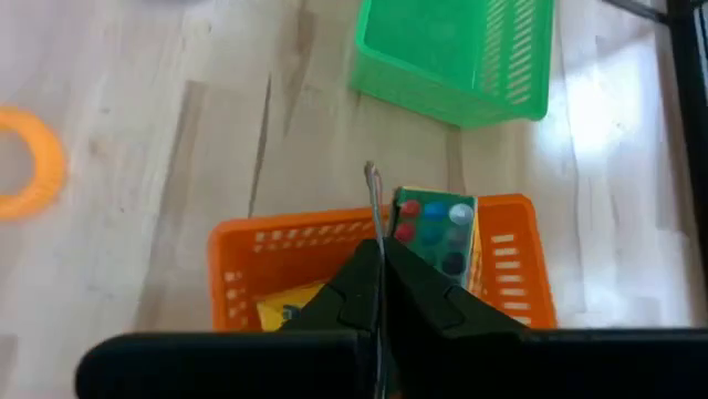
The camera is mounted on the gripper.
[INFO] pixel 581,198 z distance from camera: 268mm.
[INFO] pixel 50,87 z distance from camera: 178mm.
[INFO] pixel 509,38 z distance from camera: 236mm.
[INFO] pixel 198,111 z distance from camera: 198mm.
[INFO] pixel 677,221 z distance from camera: 294mm.
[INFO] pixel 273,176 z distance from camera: 203mm.
